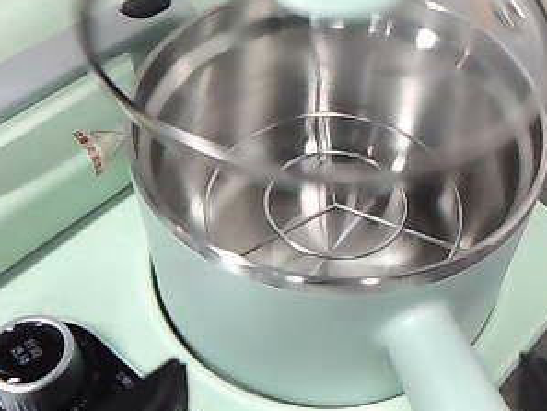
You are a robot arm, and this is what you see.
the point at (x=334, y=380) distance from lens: 30.8cm
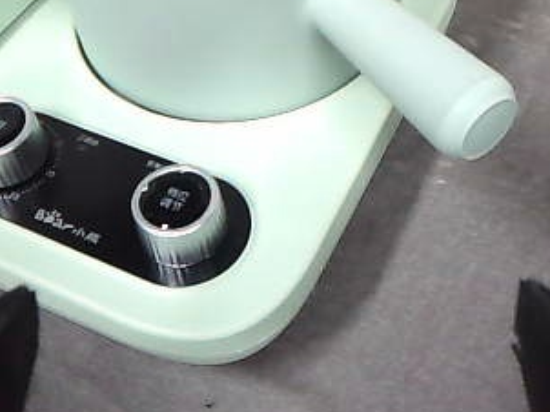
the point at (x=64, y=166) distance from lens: 33.5cm
